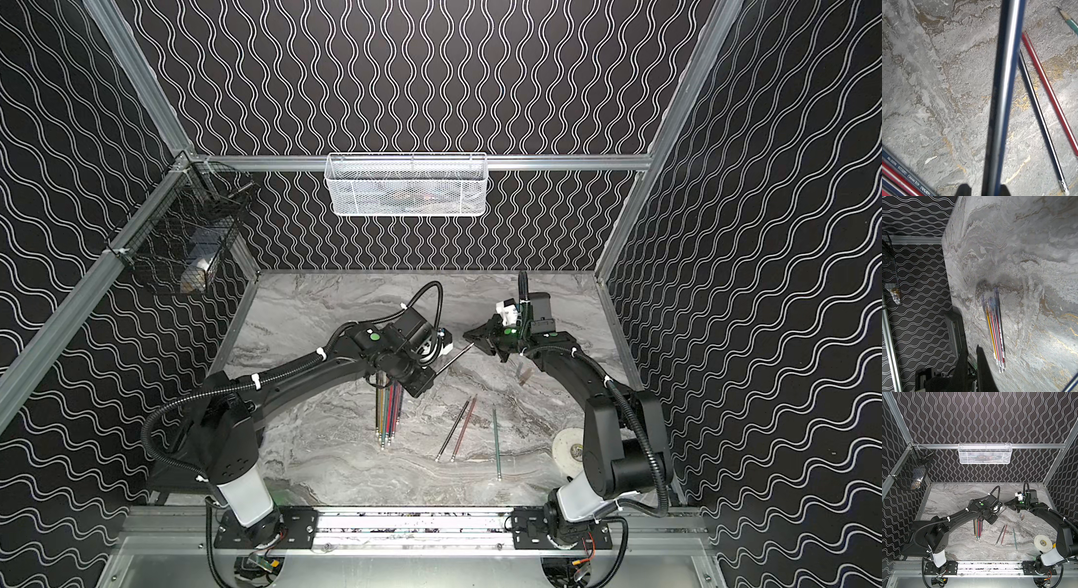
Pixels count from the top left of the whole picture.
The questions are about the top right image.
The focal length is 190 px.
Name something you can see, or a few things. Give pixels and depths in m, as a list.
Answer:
- marbled table (892, 13): 0.200 m

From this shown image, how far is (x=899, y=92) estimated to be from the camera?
20.8 centimetres

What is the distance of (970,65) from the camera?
21.2 centimetres

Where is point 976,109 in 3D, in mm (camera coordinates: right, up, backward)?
(-4, -12, -217)

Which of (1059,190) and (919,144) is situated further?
(1059,190)

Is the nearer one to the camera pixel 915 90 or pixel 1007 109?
pixel 1007 109

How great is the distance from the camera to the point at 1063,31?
219 mm

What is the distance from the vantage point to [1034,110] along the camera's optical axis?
224 millimetres

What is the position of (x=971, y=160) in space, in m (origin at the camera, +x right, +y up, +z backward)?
(-0.009, -0.065, -0.222)

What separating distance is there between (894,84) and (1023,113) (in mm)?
146

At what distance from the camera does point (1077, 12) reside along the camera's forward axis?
0.717 feet

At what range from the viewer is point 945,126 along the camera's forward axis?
21.6 cm

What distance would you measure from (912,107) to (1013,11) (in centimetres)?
17.6

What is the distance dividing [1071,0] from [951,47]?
0.15 meters

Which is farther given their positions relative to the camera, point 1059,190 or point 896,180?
point 1059,190

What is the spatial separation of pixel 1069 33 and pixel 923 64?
0.17 metres

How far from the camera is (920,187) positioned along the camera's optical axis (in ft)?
0.71

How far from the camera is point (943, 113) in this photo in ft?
0.70
